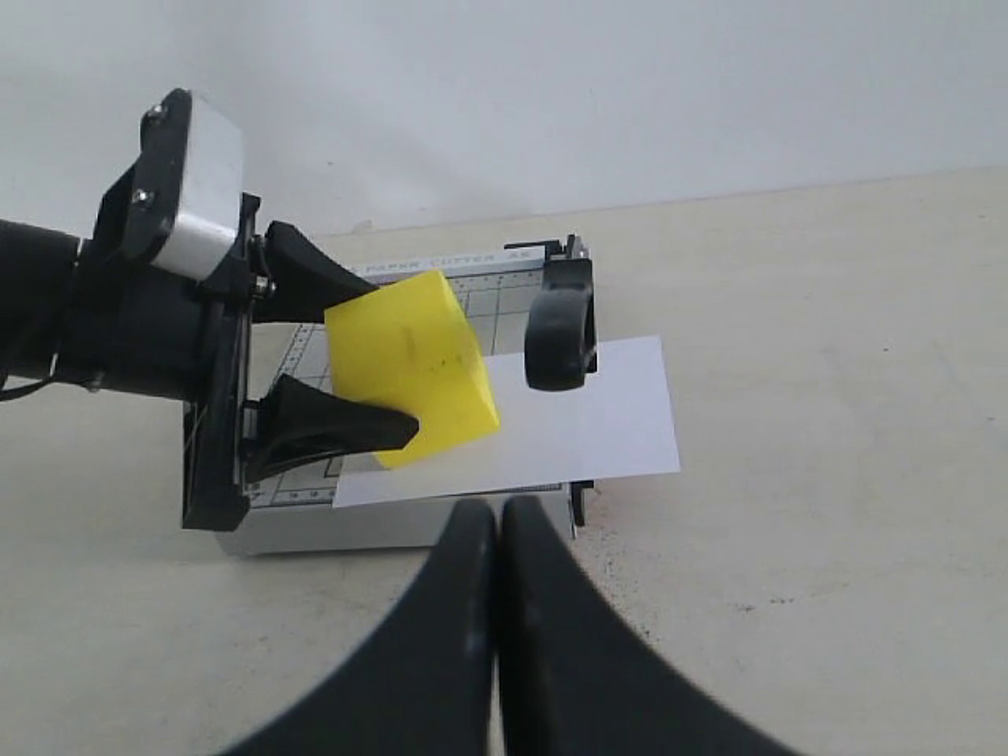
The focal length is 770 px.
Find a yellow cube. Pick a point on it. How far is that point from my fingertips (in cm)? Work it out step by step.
Where the fingertips would meet: at (498, 551), depth: about 12.0 cm
Yellow cube: at (403, 345), depth: about 35.0 cm
Forward = object depth - fingertip depth = 35.0 - 12.0 = 23.0 cm
Right of the fingertips: about -4.4 cm
Down from the fingertips: about -3.2 cm
Distance = sqrt(forward^2 + right^2 + down^2) = sqrt(23.0^2 + (-4.4)^2 + (-3.2)^2) = 23.6 cm
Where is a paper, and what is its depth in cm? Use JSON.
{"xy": [607, 429], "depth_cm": 37.4}
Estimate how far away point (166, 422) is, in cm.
50.5
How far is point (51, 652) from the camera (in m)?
0.372
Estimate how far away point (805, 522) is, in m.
0.364
